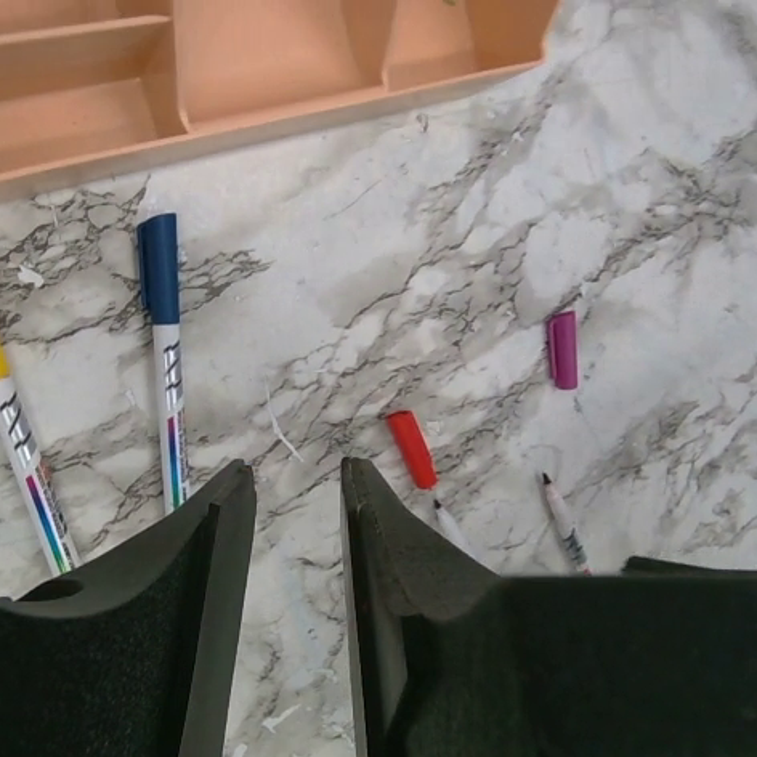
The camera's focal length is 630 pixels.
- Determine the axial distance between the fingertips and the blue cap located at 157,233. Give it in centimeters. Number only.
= 11.4
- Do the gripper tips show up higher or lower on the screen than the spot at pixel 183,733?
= higher
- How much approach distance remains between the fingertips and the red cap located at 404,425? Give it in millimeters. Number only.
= 95
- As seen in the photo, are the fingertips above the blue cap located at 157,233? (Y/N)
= N
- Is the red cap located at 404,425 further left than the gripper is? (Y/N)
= N
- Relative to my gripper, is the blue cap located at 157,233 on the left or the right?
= left
